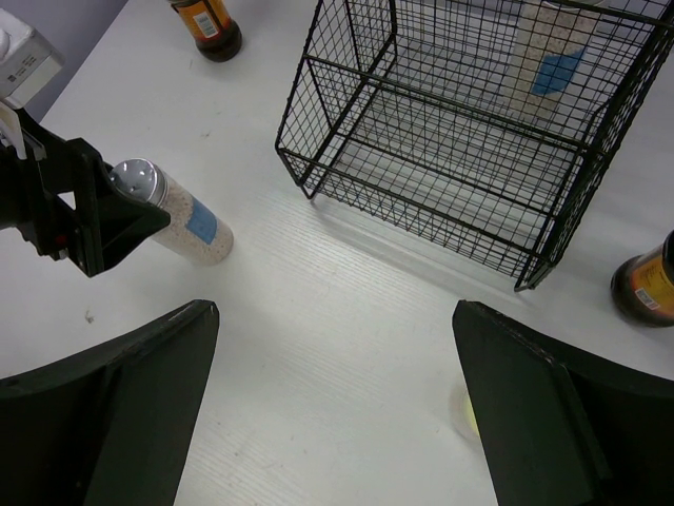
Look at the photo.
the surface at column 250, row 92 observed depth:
56.2 cm
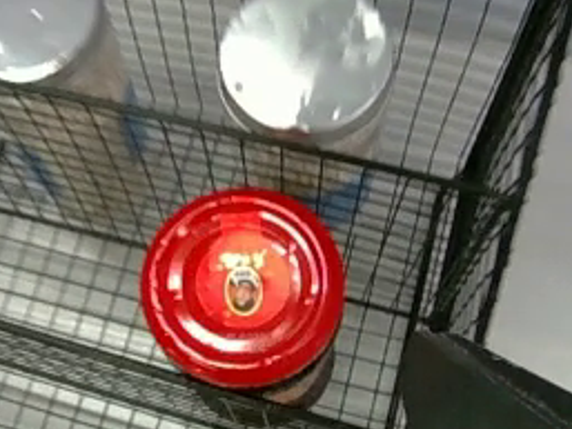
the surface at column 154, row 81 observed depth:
50.2 cm
